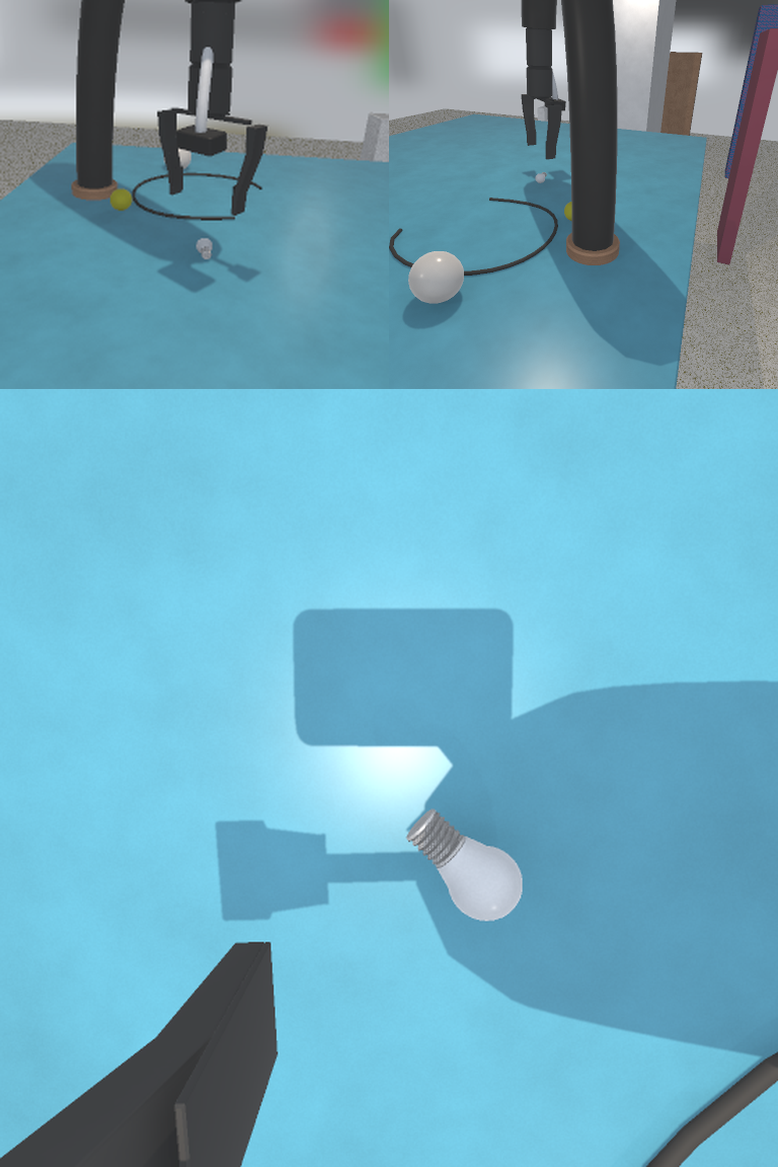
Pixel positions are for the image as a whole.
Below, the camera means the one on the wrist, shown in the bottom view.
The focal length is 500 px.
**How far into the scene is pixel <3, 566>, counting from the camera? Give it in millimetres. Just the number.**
168

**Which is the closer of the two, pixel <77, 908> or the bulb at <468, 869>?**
bulb at <468, 869>

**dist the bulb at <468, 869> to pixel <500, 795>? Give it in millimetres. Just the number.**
32

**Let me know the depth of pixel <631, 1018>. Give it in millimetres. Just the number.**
182

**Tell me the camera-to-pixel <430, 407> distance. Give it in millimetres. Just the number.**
159

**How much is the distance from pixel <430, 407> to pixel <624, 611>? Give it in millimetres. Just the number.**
91

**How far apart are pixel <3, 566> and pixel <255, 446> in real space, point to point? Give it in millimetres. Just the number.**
94

